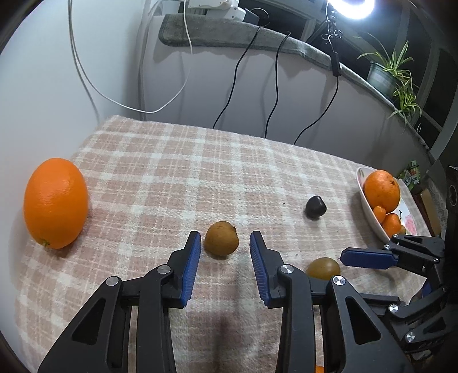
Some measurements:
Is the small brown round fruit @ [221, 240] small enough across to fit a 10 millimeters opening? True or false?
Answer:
False.
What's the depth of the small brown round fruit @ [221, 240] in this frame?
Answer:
Roughly 0.121 meters.
